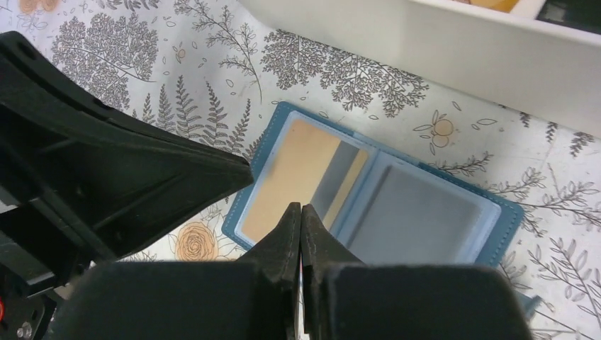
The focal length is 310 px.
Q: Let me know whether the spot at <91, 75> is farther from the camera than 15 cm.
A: yes
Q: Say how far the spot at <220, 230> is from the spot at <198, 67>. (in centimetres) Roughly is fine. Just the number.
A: 13
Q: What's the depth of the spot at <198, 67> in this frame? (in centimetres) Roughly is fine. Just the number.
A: 25
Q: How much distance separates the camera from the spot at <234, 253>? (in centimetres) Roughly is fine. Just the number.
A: 22
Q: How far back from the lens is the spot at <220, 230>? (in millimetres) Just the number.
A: 227
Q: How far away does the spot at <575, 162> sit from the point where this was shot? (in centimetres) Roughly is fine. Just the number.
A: 15
